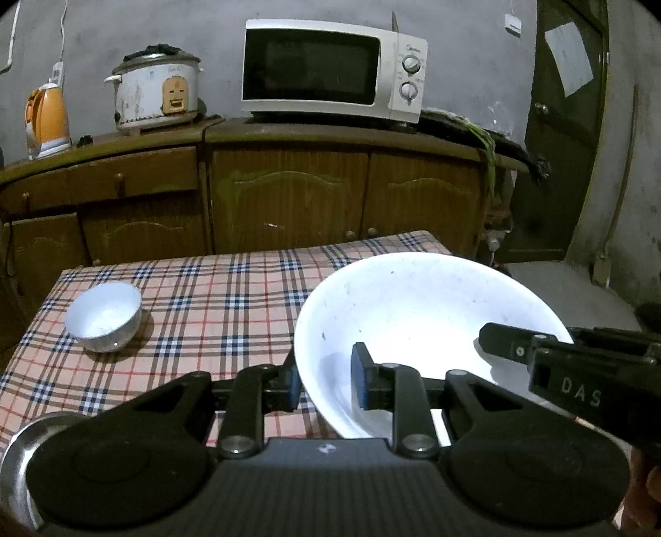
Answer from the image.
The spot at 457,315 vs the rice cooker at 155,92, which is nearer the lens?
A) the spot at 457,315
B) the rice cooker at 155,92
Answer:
A)
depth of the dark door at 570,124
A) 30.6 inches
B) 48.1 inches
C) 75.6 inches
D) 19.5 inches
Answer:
B)
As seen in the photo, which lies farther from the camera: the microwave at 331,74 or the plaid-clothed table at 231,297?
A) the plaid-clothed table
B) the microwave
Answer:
B)
